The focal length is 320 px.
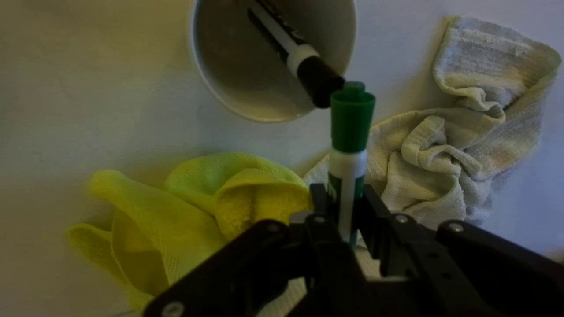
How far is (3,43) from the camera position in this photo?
8.03 inches

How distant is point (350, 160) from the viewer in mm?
135

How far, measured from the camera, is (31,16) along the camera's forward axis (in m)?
0.202

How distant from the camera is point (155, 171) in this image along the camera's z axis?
26.7 cm

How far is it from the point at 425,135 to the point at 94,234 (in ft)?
1.015

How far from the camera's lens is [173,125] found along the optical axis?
0.840 ft

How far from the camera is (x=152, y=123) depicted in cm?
25.1

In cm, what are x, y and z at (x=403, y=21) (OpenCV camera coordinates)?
(10.3, -11.9, 27.7)

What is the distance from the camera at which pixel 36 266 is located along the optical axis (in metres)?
0.272

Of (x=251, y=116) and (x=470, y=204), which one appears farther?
(x=470, y=204)

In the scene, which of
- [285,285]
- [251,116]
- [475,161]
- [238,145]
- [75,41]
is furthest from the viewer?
[475,161]

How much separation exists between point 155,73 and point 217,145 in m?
0.074

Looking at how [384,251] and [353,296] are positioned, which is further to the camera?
[384,251]

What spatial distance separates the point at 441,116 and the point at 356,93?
0.231 meters

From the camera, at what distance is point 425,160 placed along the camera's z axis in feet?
1.025

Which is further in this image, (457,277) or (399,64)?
(399,64)

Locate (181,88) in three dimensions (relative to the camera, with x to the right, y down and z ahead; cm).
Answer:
(-7.8, -5.5, 24.6)

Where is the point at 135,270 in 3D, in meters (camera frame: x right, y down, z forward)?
(-0.114, 0.085, 0.249)

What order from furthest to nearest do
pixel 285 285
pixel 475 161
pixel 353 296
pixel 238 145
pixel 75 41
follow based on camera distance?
pixel 475 161 > pixel 238 145 > pixel 75 41 > pixel 285 285 > pixel 353 296

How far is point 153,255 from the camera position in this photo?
0.255m

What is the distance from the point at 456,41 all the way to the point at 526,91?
0.363 feet

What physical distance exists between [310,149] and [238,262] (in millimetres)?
212

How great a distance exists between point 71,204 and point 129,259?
0.217 feet
